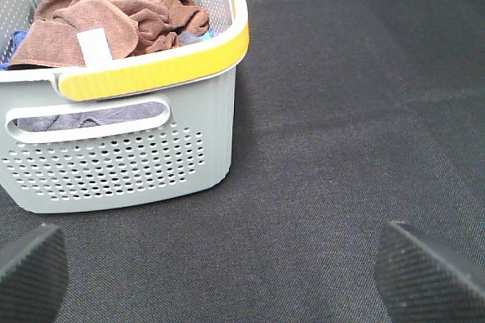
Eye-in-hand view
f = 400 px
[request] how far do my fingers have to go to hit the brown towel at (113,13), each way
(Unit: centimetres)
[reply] 11.0 to the left; 5.1 up; 35.5 forward
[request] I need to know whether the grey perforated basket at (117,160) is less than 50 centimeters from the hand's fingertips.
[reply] yep
